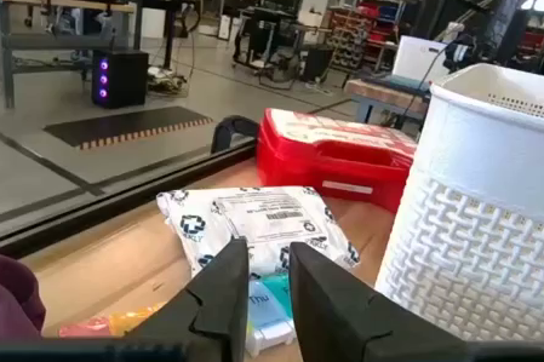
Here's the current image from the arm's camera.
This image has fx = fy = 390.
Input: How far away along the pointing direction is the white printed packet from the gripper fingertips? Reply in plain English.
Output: Along where the gripper points, the separation between its tips and the white printed packet is 27.4 centimeters.
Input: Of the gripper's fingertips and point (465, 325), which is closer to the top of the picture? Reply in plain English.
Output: The gripper's fingertips are closer to the top edge than point (465, 325).
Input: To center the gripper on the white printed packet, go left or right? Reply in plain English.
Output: To reach the white printed packet, the hand has to go right.
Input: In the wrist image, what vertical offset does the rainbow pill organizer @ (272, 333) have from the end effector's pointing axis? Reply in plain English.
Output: According to the wrist camera, the rainbow pill organizer sits relative to the claw's center line at 14.5 centimeters down.
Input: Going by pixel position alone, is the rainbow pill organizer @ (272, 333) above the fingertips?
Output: No.
